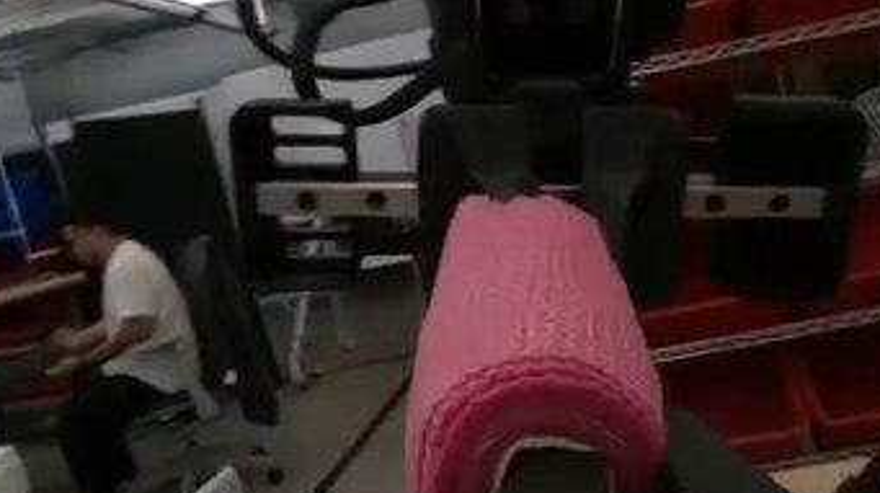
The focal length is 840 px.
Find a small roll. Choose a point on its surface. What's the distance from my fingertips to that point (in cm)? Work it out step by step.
Where the fingertips would meet: pixel (627, 447), depth ≈ 11.0 cm
Small roll: pixel (535, 375), depth ≈ 8.9 cm
Ahead = object depth - fingertip depth = 8.9 - 11.0 = -2.1 cm
Right of the fingertips ≈ -1.2 cm
Down from the fingertips ≈ -1.1 cm
Distance = sqrt(ahead^2 + right^2 + down^2) = sqrt((-2.1)^2 + (-1.2)^2 + (-1.1)^2) = 2.7 cm
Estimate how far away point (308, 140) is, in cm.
25.4
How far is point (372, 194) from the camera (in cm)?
25.0
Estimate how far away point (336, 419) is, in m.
4.11
